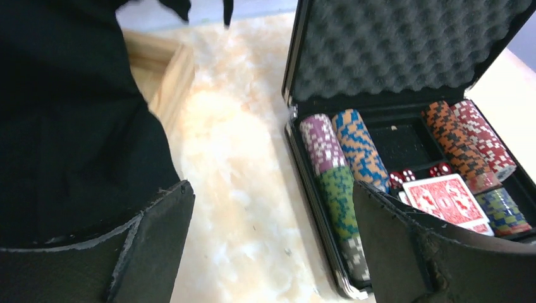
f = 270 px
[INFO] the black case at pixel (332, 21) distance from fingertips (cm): 20
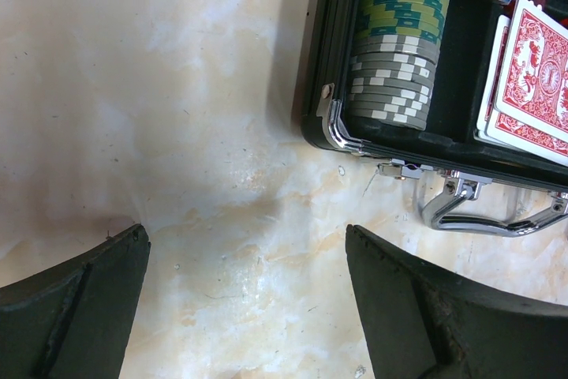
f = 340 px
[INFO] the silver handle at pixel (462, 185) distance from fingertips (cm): 12
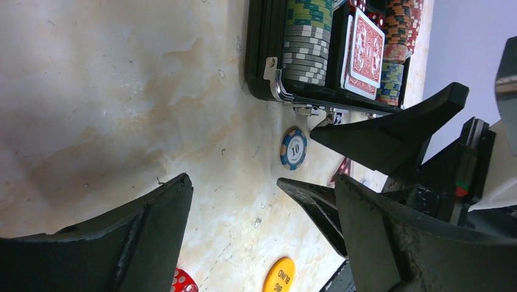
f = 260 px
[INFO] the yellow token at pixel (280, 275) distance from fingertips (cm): 16
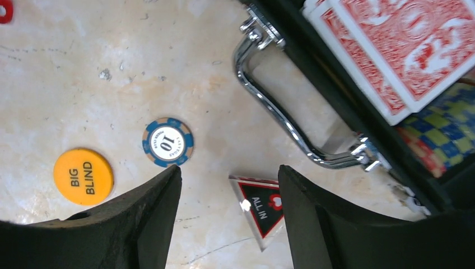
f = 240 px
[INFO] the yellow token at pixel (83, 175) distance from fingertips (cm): 13
